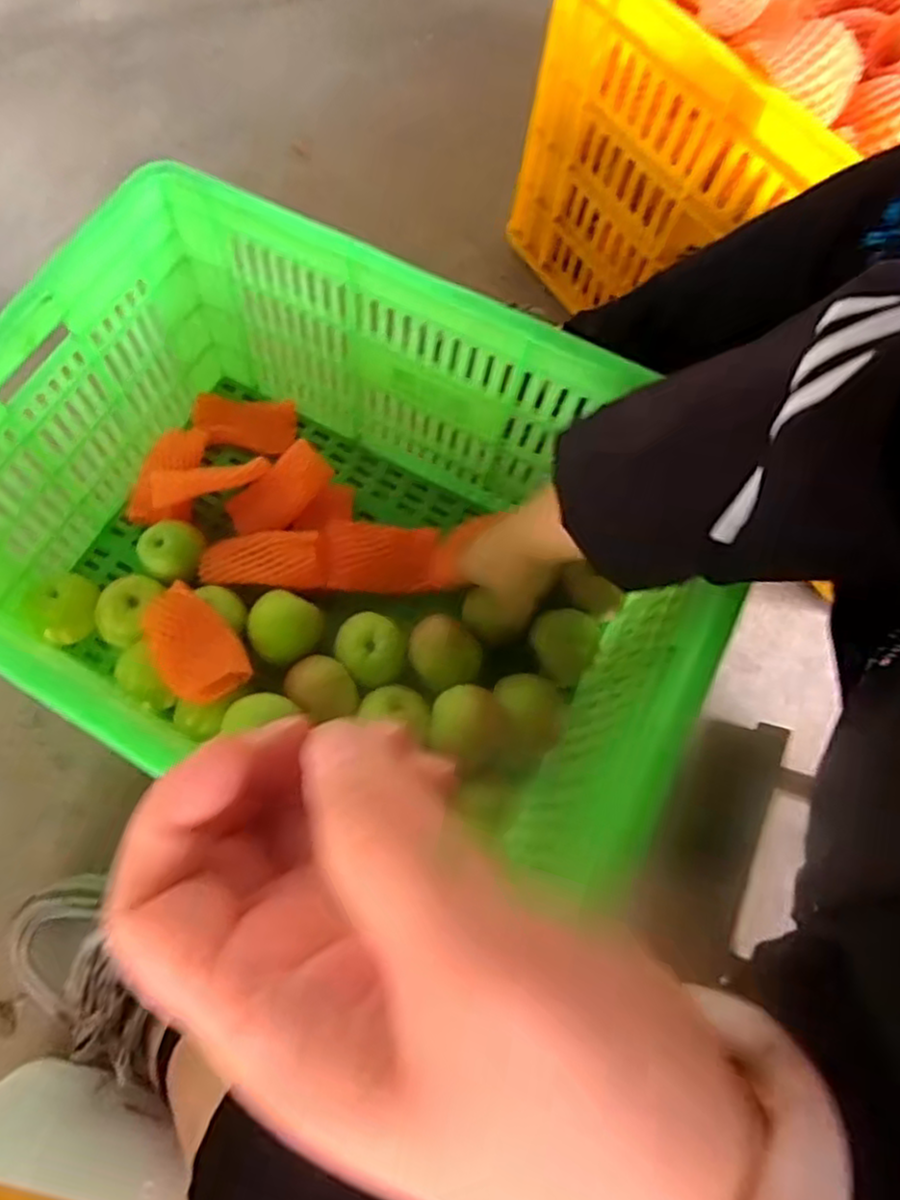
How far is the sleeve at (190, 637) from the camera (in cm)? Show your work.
Edges: (158, 595), (227, 697)
Physical size ≈ 10.4 cm
Size in the image = sqrt((227 - 158)^2 + (697 - 595)^2) = 123 px
Focal length ≈ 710 px
Distance = focal length * physical size / size in the image = 710 * 10.4 / 123 = 60.0 cm
